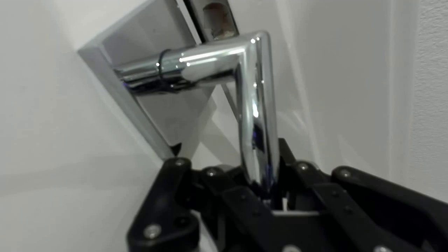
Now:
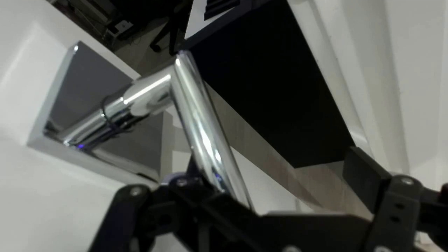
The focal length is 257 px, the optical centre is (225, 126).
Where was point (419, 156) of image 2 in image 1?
hidden
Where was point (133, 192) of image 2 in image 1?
on the gripper
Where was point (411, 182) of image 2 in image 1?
on the gripper
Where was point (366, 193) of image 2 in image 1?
on the gripper
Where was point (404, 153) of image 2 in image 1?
hidden
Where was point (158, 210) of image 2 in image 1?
on the gripper
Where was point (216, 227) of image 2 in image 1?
on the gripper
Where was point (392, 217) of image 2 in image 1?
on the gripper
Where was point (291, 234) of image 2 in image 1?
on the gripper
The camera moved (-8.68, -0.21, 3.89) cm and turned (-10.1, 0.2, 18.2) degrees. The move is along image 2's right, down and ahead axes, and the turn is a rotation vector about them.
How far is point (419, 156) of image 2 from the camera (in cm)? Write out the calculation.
Same point in image 1: hidden, so can't triangulate
Depth by eye ≈ 30.4 cm
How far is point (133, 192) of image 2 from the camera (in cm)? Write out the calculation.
Same point in image 1: it moves with the camera, so can't triangulate
Depth by eye ≈ 10.6 cm
